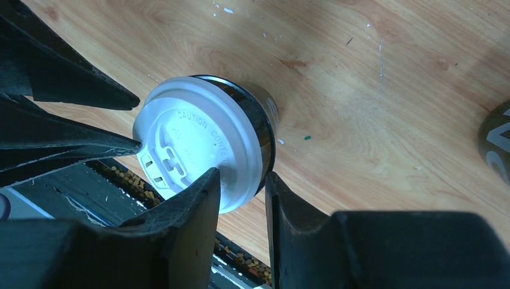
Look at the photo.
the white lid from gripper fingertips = 4 cm.
